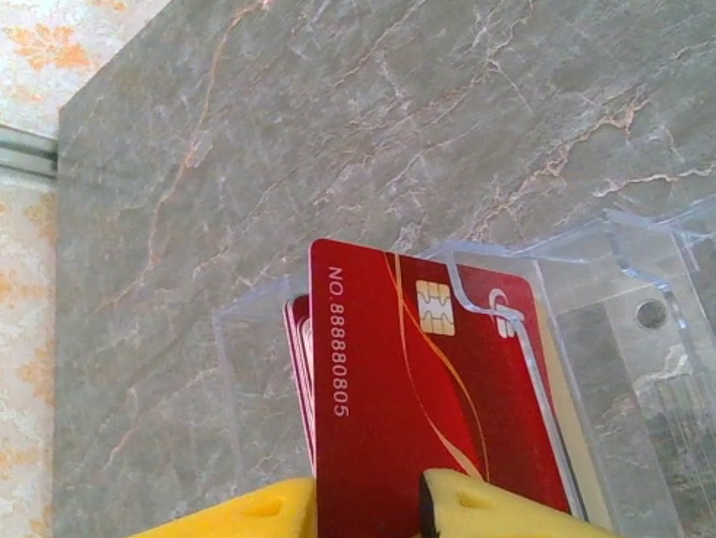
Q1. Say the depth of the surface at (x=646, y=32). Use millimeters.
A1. Close to 167 millimeters.

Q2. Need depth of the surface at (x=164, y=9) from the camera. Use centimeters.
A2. The surface at (x=164, y=9) sits about 37.4 centimeters away.

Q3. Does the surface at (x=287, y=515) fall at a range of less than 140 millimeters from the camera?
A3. yes

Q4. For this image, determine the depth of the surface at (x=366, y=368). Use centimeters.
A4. Close to 9.8 centimeters.

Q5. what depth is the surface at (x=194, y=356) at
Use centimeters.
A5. About 30.5 centimeters.

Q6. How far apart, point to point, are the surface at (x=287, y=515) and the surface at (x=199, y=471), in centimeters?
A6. Around 23.8 centimeters.

